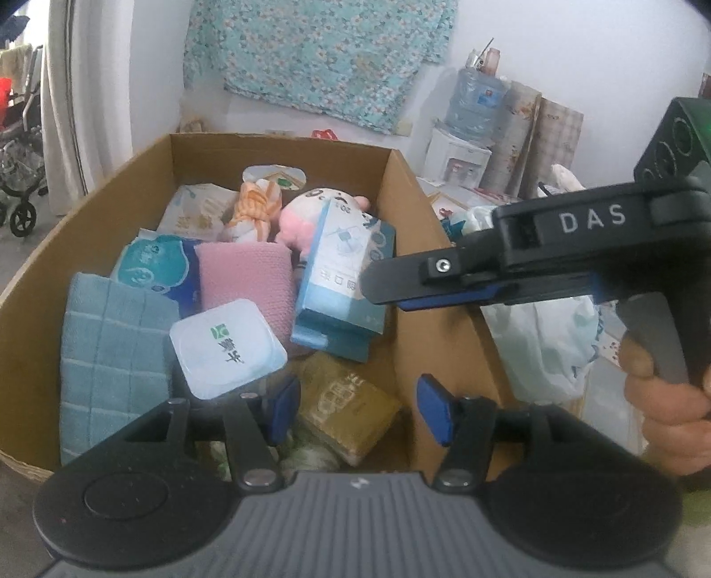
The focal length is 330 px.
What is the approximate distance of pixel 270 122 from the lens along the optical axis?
1601mm

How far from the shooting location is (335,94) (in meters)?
1.525

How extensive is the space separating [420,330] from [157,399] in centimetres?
19.5

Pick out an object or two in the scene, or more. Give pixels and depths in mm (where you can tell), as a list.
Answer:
- blue-white carton (342, 284): 285 mm
- blue towel (111, 347): 182 mm
- pink cloth (244, 284): 275 mm
- water dispenser (471, 115)
- open cardboard box (275, 142): 367 mm
- gold tissue pack (346, 409): 222 mm

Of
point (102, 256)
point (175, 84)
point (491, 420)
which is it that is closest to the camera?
point (491, 420)

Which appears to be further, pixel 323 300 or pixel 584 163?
pixel 584 163

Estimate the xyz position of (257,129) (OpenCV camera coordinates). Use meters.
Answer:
(-0.573, -0.966, 1.617)

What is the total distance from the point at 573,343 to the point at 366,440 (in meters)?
0.194

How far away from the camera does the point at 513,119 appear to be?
1.505 m

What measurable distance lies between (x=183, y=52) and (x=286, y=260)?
5.887 feet

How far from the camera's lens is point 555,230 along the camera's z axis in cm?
8.9

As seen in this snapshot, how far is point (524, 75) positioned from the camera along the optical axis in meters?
1.412

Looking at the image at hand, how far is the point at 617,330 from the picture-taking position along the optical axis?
1.311 feet

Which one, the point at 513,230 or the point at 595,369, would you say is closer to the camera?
the point at 513,230

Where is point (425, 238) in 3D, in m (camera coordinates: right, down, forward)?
(0.050, -0.050, 0.253)

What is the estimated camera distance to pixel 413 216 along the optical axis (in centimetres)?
28.3

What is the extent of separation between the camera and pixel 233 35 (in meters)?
1.206

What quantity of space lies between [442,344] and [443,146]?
5.583 ft
